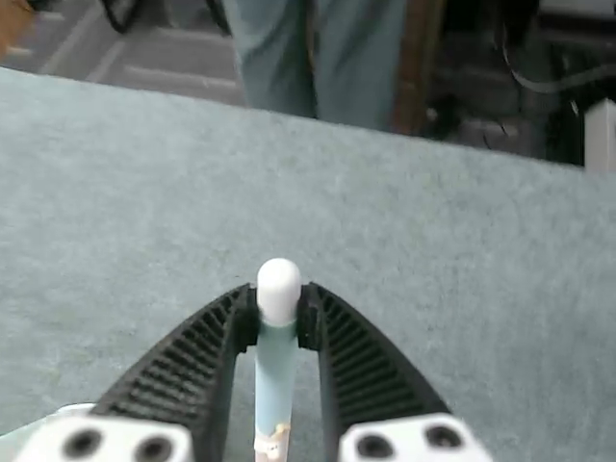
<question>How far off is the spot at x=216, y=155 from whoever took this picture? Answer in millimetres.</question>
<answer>450 millimetres.</answer>
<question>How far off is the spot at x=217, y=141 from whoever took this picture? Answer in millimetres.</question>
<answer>458 millimetres.</answer>
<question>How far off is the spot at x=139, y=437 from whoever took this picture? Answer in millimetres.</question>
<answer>72 millimetres.</answer>
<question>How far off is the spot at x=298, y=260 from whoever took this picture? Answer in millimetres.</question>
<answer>388 millimetres.</answer>
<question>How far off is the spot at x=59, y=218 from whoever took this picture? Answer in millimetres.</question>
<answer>438 millimetres.</answer>
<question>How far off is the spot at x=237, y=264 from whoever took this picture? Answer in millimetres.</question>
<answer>393 millimetres.</answer>
